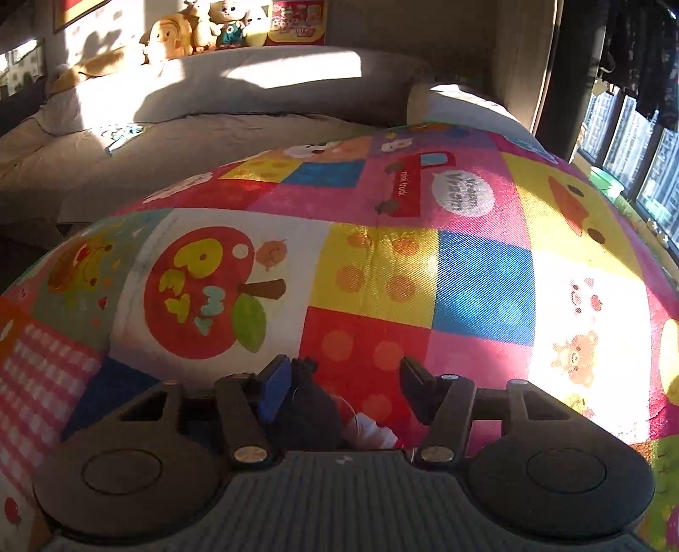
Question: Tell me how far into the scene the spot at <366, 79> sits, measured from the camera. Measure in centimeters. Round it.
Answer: 93 centimeters.

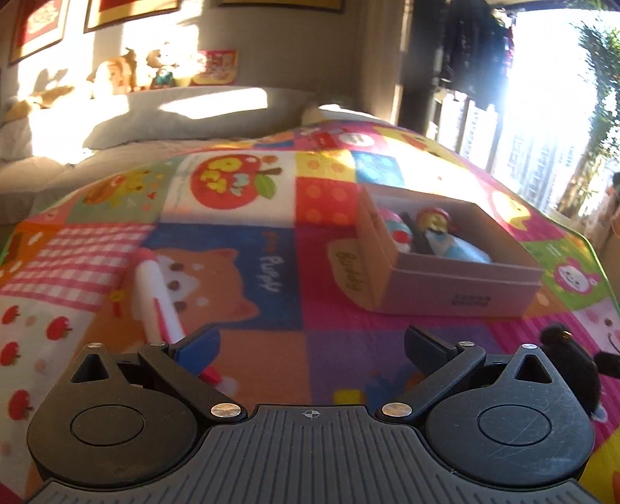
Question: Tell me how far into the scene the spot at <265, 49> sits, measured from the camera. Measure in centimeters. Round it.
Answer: 126 centimeters.

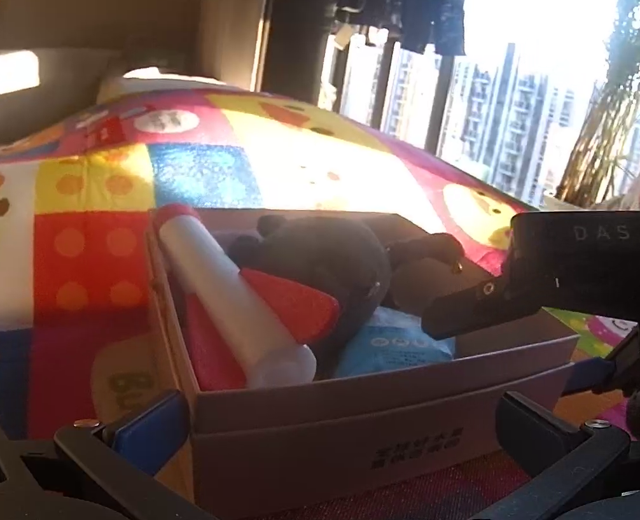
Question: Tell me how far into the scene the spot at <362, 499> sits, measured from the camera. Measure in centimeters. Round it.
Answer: 19 centimeters.

